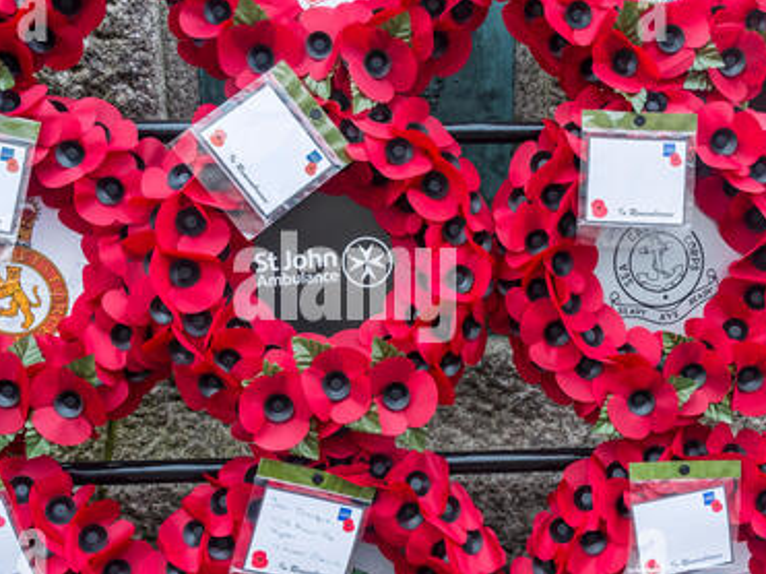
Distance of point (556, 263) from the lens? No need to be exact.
1.4m
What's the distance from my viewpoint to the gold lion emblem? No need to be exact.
1.4m
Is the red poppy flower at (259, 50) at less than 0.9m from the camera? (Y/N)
N
